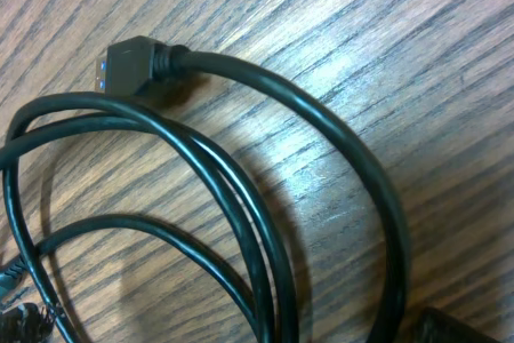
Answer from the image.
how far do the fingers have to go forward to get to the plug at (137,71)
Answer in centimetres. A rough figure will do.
4 centimetres

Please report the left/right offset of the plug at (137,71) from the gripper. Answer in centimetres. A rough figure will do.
3 centimetres to the left

